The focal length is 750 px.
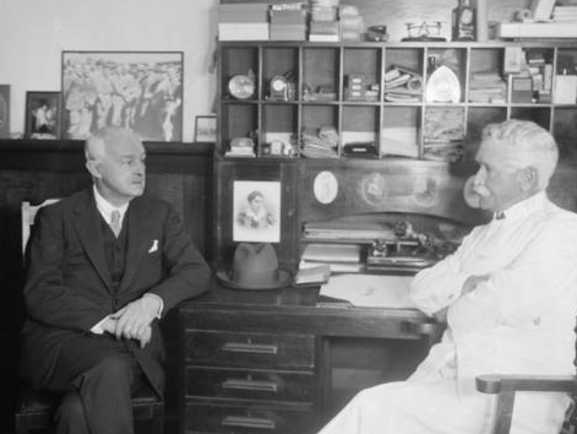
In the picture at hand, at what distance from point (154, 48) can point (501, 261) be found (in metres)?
2.30

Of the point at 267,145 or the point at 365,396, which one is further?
the point at 267,145

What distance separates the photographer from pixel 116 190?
3214mm

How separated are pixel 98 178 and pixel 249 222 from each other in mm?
817

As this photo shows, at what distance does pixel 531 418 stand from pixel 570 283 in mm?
464

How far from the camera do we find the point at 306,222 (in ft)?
12.4

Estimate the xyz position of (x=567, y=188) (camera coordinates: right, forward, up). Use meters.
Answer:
(1.33, 3.55, 0.14)

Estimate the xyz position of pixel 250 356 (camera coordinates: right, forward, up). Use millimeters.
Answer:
(-154, 3064, -566)

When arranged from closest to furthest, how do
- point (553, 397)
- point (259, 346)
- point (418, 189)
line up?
point (553, 397) → point (259, 346) → point (418, 189)

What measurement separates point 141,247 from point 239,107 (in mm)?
1069

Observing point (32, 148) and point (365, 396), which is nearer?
point (365, 396)

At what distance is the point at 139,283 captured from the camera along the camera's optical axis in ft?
10.5

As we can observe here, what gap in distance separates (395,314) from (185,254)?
0.95 meters

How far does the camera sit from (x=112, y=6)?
404 cm

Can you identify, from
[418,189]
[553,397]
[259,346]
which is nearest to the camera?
[553,397]

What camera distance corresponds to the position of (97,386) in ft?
9.28

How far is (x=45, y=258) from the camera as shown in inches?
122

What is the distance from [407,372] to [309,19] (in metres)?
1.89

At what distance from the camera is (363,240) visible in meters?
3.66

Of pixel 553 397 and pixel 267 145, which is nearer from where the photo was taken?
pixel 553 397

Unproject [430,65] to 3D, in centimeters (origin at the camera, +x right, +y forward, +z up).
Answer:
(70, 366, 74)

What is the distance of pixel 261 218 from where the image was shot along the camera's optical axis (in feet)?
12.2

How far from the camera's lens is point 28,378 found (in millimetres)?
3017
